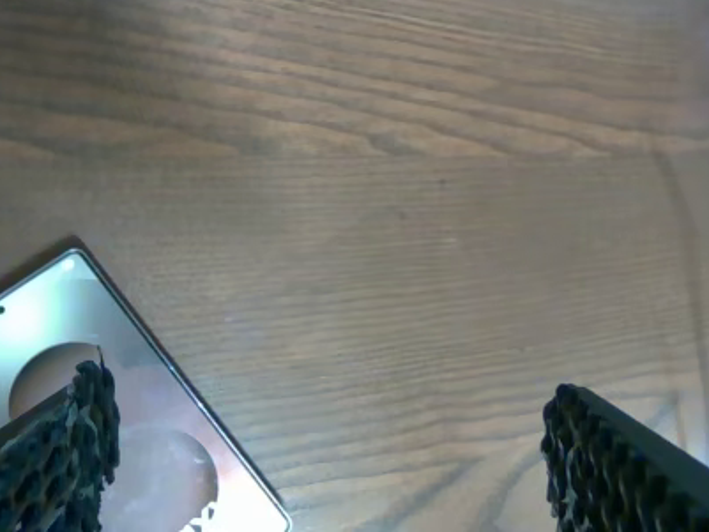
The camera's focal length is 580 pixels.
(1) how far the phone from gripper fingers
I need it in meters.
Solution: 0.190 meters.
